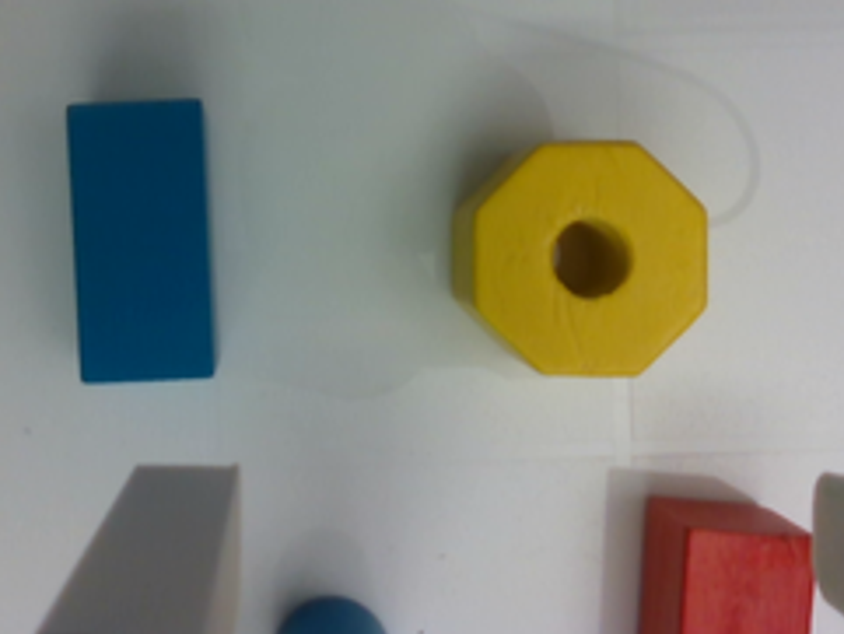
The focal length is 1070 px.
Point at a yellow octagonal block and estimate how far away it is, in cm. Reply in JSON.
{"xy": [579, 246], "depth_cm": 24.8}
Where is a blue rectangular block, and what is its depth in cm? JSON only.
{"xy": [138, 155], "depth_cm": 22.7}
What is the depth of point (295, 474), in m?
0.255
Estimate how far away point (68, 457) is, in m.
0.255
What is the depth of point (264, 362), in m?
0.255
